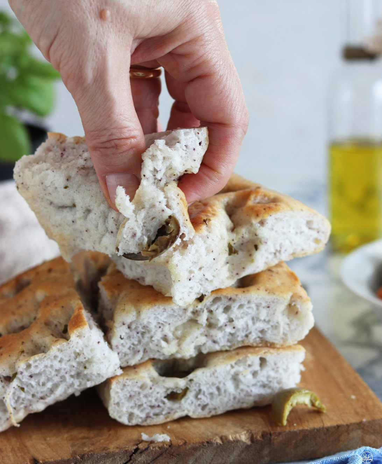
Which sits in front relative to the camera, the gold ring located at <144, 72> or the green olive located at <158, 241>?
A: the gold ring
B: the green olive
B: the green olive
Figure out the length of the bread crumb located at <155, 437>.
0.5 inches
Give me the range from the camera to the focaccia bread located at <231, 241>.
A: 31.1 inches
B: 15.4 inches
B: 15.4 inches
